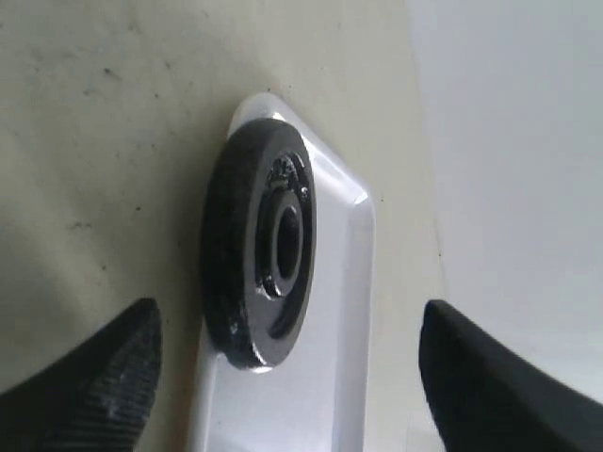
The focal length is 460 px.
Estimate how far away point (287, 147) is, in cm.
16.9
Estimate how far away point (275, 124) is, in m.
0.161
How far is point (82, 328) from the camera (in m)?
0.118
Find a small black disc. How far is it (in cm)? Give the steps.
Pixel: (258, 234)
Endpoints: (258, 120), (258, 368)
Apparent span = 368 - 120 = 248 px
True span ~ 8.2 cm
Distance = focal length * true span / apparent span = 460 * 8.2 / 248 = 15.2 cm
